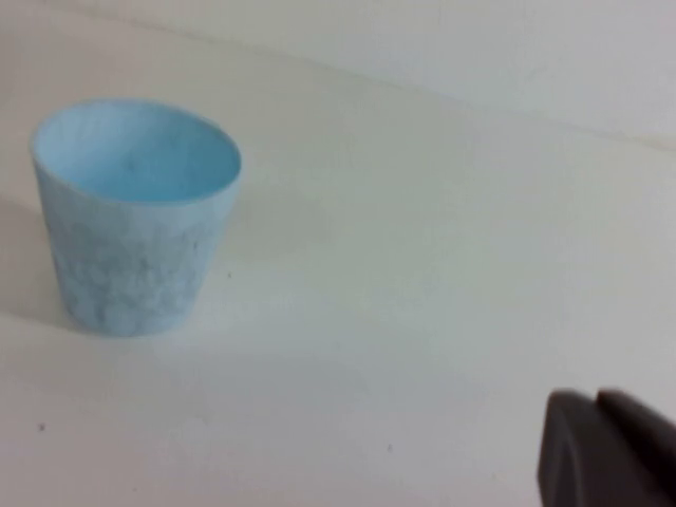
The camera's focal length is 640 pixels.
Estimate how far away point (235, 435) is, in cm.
26.2
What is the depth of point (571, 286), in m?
0.416
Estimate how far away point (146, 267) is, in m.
0.251
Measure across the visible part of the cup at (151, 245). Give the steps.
True size: about 10.1 cm
Edge pixels: (125, 99), (167, 329)
Size in the image = sqrt((167 - 125)^2 + (329 - 99)^2) = 234 px
